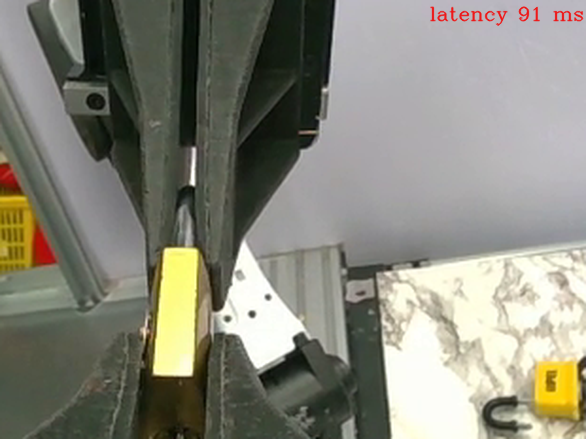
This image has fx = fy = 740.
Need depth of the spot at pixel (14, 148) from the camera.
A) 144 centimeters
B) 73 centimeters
B
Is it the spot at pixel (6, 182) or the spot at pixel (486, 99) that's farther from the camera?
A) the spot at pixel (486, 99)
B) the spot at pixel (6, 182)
B
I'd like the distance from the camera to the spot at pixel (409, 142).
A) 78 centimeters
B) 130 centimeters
A
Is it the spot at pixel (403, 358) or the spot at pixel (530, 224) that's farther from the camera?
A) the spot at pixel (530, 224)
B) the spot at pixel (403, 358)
A
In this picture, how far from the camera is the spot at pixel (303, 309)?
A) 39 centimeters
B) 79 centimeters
B
